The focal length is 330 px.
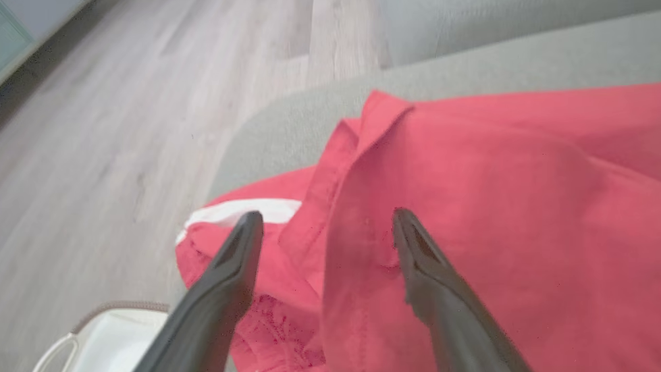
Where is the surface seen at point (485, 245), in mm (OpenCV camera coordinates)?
(46, 18, 98)

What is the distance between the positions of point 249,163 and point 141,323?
0.376 m

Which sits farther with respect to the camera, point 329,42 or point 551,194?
point 329,42

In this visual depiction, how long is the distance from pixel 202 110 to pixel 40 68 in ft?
5.124

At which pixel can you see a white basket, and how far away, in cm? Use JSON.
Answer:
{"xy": [96, 352], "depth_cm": 49.9}

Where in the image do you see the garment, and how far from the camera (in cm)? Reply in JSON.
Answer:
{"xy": [501, 237], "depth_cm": 9.9}

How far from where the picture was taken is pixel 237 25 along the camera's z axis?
1449 mm

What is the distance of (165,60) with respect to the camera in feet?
4.670

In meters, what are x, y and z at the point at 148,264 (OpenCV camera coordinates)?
(-0.417, 0.182, 0.745)

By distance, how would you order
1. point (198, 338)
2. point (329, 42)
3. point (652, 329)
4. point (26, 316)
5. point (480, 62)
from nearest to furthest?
point (198, 338)
point (652, 329)
point (480, 62)
point (26, 316)
point (329, 42)

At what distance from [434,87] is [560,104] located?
0.162 metres

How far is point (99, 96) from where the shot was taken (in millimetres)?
1371

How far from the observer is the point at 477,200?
4.02 inches

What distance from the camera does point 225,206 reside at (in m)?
0.209

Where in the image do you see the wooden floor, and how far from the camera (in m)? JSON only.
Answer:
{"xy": [96, 136], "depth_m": 1.170}

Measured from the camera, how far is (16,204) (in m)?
1.035

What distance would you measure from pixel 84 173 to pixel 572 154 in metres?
1.270

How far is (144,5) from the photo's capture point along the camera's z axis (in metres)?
2.074

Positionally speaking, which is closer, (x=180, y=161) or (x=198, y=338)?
(x=198, y=338)

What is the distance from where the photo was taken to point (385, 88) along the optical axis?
31.5 cm
